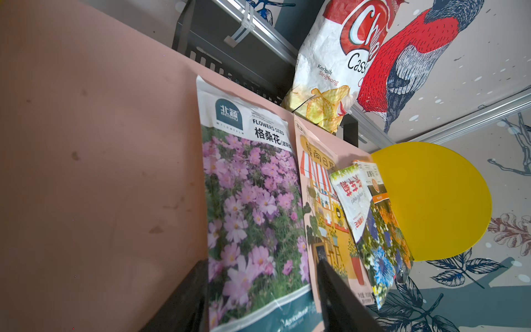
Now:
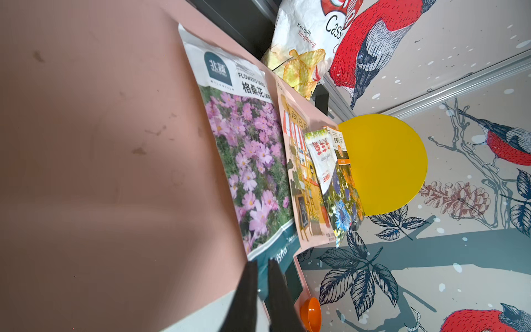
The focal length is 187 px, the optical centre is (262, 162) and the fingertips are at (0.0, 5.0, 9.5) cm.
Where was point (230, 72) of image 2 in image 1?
[243, 118]
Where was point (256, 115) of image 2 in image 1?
[265, 160]
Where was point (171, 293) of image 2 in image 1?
out of view
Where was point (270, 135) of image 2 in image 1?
[279, 183]
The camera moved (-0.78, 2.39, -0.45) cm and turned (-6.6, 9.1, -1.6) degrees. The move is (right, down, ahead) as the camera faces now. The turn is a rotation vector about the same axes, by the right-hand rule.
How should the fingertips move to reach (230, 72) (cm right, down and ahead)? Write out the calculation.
Match in image 1: (243, 118)
Lens distortion: small, but non-square pixels can throw off triangulation
Depth by eye ~ 15.0 cm
Right of the camera ~ -2.5 cm
Down from the camera ~ -6.7 cm
From the fingertips = (right, down, depth) - fingertips = (-2.5, -6.7, 15.0) - (0.0, 5.0, 9.5) = (-2.5, -11.7, 5.5) cm
Between the fingers? no
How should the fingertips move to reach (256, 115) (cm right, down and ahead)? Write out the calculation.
Match in image 1: (265, 160)
Lens distortion: small, but non-square pixels can throw off triangulation
Depth by eye ~ 16.1 cm
Right of the camera ~ -0.5 cm
Down from the camera ~ -3.8 cm
From the fingertips = (right, down, depth) - fingertips = (-0.5, -3.8, 16.1) - (0.0, 5.0, 9.5) = (-0.5, -8.8, 6.6) cm
Between the fingers? no
